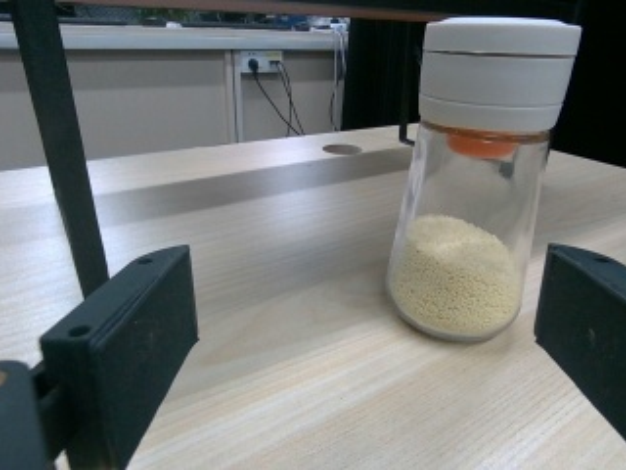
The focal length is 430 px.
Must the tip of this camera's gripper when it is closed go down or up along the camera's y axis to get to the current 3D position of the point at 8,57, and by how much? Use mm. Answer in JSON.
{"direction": "up", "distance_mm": 454}

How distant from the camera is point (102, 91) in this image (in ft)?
4.015

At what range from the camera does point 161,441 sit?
16.9cm

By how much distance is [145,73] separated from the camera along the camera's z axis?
1.258m

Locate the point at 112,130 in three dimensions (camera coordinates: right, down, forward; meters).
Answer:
(-0.588, -0.308, 1.276)

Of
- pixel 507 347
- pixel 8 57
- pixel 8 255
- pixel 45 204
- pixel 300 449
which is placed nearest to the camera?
pixel 300 449

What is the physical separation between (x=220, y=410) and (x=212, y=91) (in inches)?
52.43

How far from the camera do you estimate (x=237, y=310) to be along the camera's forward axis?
24.9 centimetres

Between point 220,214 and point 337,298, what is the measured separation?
15.8 centimetres

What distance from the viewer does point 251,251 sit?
1.029 ft

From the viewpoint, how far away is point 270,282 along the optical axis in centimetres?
27.6

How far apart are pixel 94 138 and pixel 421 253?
129.0cm

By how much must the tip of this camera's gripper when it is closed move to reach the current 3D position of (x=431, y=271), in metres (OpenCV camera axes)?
(0.043, 0.010, 0.093)

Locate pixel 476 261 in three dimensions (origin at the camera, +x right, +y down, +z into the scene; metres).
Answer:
(0.077, 0.012, 0.196)

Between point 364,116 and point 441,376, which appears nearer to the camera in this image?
point 441,376

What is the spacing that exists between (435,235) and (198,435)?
5.29 inches

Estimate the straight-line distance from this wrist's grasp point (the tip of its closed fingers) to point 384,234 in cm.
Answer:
23.8

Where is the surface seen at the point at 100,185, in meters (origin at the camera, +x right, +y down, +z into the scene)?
(-0.209, -0.049, 0.429)

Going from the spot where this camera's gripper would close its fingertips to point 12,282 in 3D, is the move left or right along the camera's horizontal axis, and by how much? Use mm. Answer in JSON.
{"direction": "left", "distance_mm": 204}

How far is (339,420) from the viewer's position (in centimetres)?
17.9

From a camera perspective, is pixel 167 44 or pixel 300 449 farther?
pixel 167 44

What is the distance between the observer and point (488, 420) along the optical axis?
180 mm

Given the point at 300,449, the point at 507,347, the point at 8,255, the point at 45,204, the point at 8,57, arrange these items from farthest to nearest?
the point at 8,57, the point at 45,204, the point at 8,255, the point at 507,347, the point at 300,449

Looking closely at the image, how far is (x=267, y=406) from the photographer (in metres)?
0.185

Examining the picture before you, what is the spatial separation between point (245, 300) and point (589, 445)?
0.185 meters

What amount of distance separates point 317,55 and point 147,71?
0.578 m

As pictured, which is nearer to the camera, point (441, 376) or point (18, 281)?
point (441, 376)
